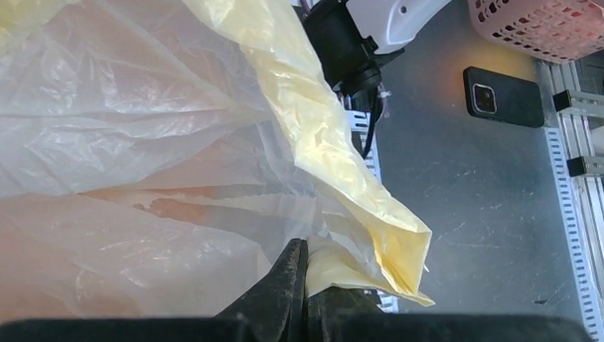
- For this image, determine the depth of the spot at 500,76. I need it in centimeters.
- Close to 66.4 centimeters.
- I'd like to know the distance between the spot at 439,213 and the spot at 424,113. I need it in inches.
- My estimate is 5.4 inches.
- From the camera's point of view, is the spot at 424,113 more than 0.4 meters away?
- Yep.
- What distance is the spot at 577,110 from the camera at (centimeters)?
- Around 72.3 centimeters.
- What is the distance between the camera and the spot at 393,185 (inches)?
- About 21.1 inches.
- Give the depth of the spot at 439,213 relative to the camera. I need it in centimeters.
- 55.4 centimeters from the camera.
